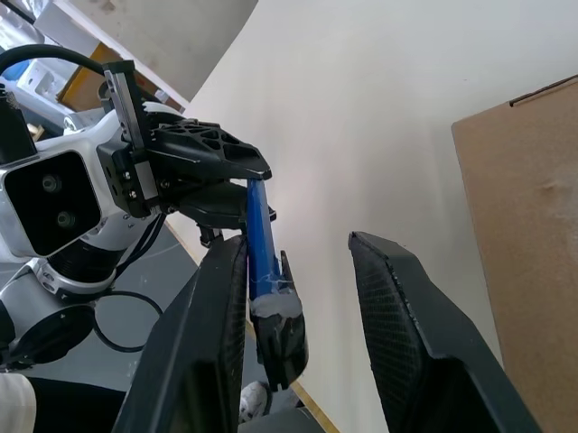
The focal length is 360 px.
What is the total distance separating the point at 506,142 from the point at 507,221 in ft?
0.13

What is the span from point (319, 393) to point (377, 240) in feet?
0.58

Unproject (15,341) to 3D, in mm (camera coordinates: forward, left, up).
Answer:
(278, 210, -99)

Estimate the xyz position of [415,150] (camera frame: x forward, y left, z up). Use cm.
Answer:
(26.3, -9.7, 4.8)

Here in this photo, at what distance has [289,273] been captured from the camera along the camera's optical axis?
99mm

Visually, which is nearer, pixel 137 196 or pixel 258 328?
pixel 258 328

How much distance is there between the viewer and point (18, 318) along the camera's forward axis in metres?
0.28

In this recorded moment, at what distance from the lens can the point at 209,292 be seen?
6.8cm

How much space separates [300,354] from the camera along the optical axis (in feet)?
0.28

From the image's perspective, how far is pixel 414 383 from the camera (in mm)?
60

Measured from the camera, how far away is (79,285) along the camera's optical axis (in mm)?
286

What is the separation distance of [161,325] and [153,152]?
118 millimetres

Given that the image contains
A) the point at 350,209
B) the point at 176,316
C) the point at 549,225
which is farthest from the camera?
the point at 350,209

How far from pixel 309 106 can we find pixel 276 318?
0.33 m

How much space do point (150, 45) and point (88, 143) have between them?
85.9 cm

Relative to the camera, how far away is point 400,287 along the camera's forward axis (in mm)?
68

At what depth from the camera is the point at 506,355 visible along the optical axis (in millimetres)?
130

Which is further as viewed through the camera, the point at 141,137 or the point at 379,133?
the point at 379,133

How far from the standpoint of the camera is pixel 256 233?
0.11m

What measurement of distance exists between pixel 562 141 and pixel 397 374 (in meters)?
0.14

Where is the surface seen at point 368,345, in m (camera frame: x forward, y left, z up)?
(0.085, -0.020, -0.031)

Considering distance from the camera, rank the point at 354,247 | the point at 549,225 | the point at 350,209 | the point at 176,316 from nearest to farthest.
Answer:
the point at 176,316, the point at 354,247, the point at 549,225, the point at 350,209

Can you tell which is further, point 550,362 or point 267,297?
point 550,362
